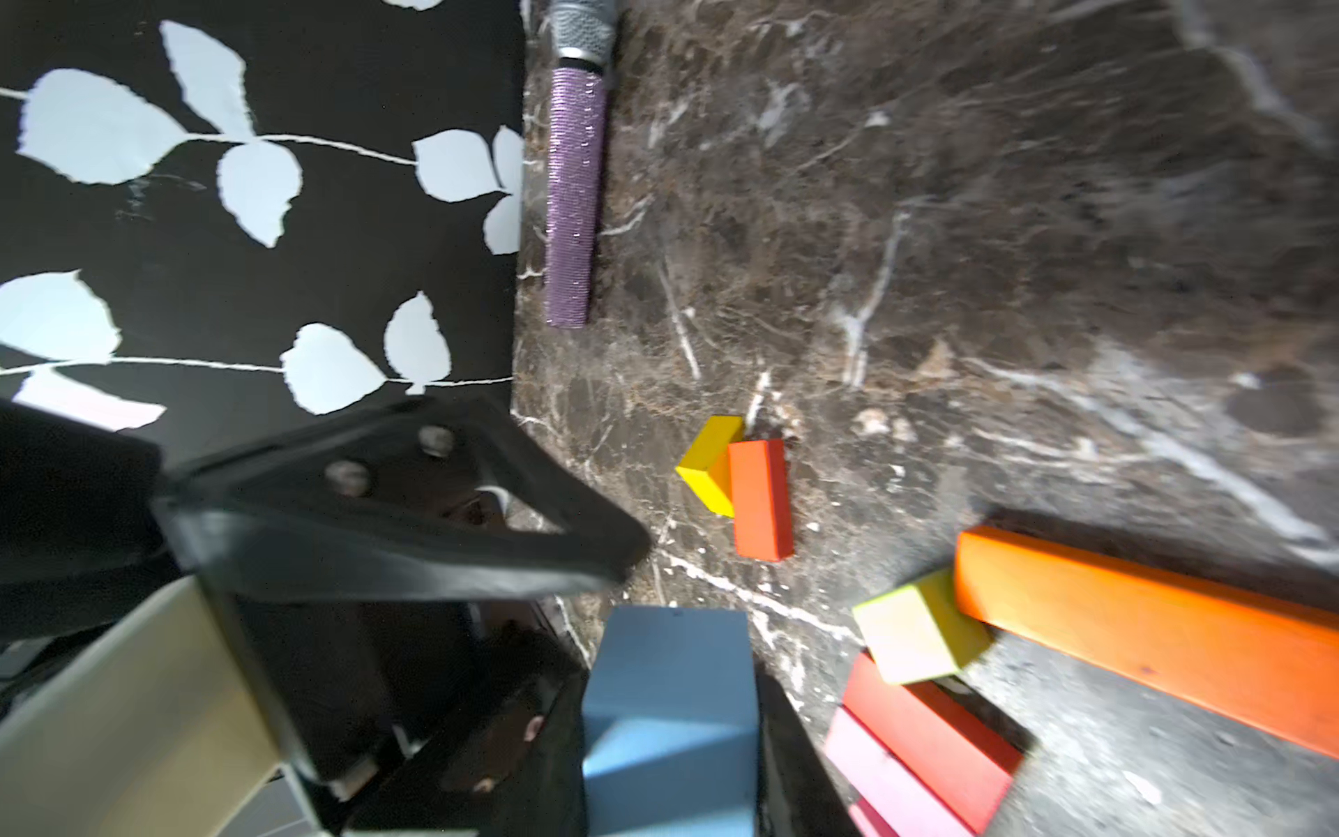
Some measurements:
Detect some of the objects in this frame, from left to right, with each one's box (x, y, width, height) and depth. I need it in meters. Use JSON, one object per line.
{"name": "purple glitter microphone", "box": [545, 0, 71, 328], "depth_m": 0.339}
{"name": "yellow-green block", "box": [676, 416, 68, 101], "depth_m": 0.266}
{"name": "orange block", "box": [729, 439, 65, 122], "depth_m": 0.248}
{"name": "pink block", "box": [824, 709, 148, 128], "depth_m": 0.193}
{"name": "orange block", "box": [843, 653, 179, 181], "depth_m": 0.172}
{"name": "yellow-green block", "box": [853, 567, 138, 117], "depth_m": 0.171}

